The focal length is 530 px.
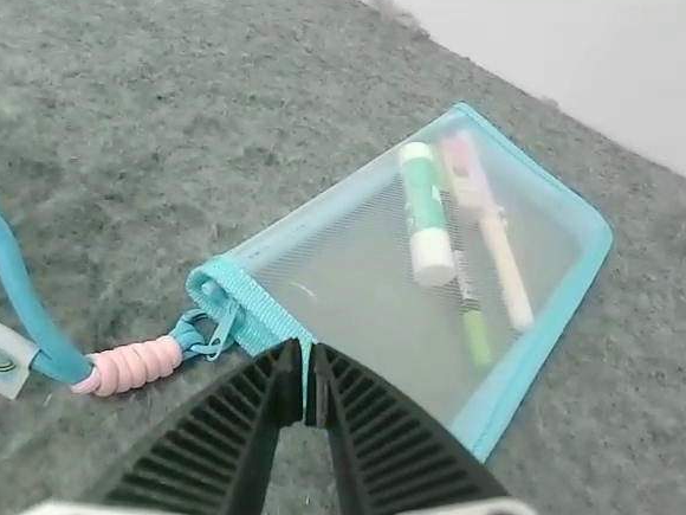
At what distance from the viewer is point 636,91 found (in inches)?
17.56

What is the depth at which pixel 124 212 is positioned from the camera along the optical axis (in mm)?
258

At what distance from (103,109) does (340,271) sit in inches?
6.20

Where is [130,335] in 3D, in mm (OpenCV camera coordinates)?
(-88, 32, 224)

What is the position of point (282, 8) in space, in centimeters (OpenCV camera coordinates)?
(-4.6, -18.8, 40.4)

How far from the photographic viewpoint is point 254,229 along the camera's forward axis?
276 millimetres

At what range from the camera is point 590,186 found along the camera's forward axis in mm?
398

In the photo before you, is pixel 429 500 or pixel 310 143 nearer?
pixel 429 500

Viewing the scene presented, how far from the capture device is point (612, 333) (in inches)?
12.17

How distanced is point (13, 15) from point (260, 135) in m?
0.159

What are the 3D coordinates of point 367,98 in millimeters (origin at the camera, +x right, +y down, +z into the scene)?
(17, -110, 368)

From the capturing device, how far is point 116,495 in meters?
0.081

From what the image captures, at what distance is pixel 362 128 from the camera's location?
0.348 meters

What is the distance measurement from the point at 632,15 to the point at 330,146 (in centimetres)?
27.4

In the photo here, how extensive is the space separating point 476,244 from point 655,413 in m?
0.130

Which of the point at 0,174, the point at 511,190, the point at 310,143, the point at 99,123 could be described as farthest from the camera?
the point at 511,190

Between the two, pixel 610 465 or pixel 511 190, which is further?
pixel 511 190

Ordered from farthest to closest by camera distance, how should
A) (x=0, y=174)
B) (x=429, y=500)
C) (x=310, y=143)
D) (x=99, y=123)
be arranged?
1. (x=310, y=143)
2. (x=99, y=123)
3. (x=0, y=174)
4. (x=429, y=500)

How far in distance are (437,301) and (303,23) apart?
244 mm

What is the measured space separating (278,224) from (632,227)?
0.262 metres

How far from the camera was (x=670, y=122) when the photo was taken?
17.84 inches

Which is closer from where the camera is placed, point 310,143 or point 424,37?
point 310,143

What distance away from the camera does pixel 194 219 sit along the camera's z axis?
0.879ft
